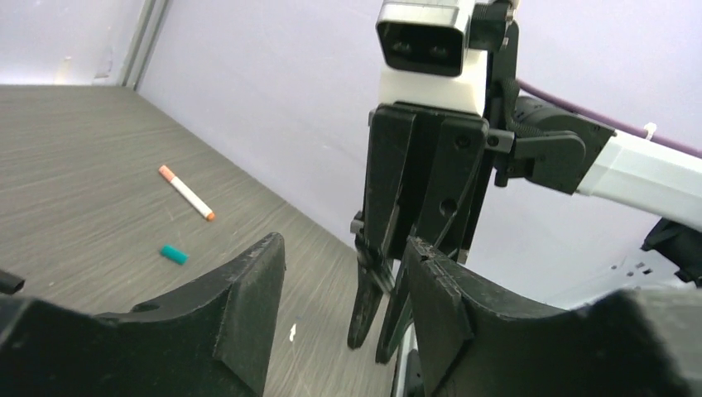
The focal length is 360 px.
Prompt: i need the depth for the surface at (x=237, y=20)
In centimeters, please. Round it. Just the number.
Response: 67

Prompt: Under 30cm from the camera, the surface at (x=402, y=191)? (yes/no)
Response: Yes.

Prompt: Looking at this photo, what's the depth of the surface at (x=488, y=91)? In centimeters, please. Round it. Just the number.
Response: 25

Prompt: Does the gap between the lens and the surface at (x=473, y=294) exceed 4.1cm? (yes/no)
Response: Yes.

